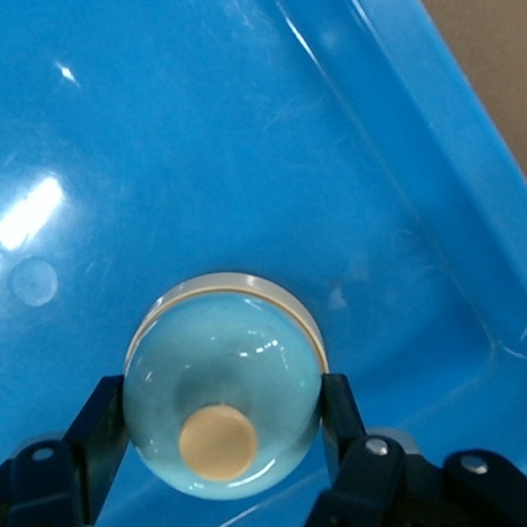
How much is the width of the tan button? 2.0 centimetres
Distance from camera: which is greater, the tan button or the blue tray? the blue tray
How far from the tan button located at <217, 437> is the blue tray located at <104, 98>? 10.3 centimetres
